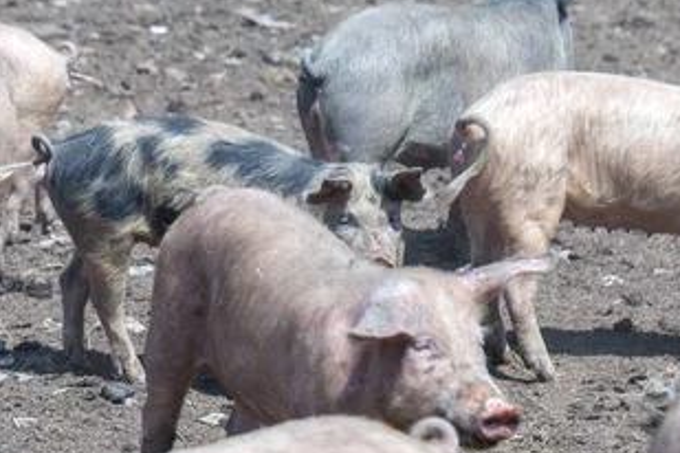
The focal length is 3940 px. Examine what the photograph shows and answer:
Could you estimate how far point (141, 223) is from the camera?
1195 centimetres

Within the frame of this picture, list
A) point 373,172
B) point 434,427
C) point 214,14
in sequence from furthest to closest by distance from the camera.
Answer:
point 214,14 > point 373,172 > point 434,427

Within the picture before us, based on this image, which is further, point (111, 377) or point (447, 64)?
point (447, 64)

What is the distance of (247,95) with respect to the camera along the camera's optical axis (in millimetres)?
18602

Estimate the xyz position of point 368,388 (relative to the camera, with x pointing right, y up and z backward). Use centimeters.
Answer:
(6, -33, -807)

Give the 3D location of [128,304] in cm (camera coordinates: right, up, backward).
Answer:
(-75, -28, -1394)

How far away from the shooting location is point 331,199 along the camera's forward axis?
36.7 ft

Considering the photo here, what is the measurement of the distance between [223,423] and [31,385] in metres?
0.97

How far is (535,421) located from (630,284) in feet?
9.48

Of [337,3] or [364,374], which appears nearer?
[364,374]

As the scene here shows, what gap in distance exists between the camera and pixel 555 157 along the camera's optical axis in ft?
41.8

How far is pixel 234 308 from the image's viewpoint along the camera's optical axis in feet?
29.2

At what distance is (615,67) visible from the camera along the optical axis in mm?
19559

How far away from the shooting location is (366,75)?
47.3 feet

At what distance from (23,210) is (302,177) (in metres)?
5.22

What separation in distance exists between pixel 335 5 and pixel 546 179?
9266mm

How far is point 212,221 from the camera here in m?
9.33

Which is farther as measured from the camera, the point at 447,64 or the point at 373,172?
the point at 447,64

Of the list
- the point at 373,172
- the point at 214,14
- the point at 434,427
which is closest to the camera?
the point at 434,427

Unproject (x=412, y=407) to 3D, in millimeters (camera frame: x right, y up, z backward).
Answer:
(146, -365, -7931)

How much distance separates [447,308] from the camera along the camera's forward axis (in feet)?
26.5

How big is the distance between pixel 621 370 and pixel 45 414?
198cm

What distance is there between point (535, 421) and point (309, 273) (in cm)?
317
